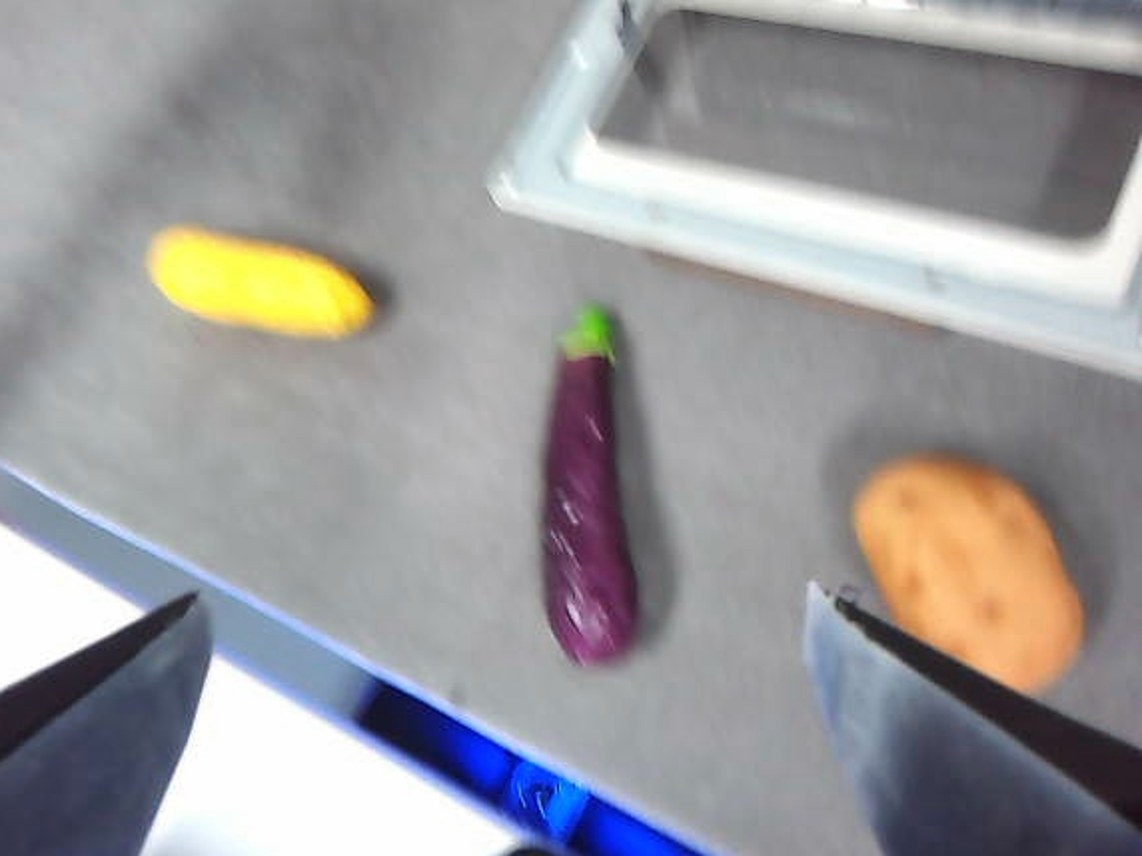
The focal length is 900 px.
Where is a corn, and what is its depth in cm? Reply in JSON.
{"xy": [258, 286], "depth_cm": 46.5}
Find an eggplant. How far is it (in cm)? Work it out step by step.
Position in the image: (587, 491)
Edges: (544, 489), (619, 484)
Size in the image = √((619 − 544)² + (489 − 484)²) = 75 px
Physical size ≈ 3.3 cm
Depth = focal length × physical size / size in the image = 900 × 3.3 / 75 = 39.6 cm
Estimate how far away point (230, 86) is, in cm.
56.8
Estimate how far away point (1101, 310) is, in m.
0.35
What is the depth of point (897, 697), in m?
0.11
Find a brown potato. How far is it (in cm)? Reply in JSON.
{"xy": [967, 569], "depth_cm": 31.4}
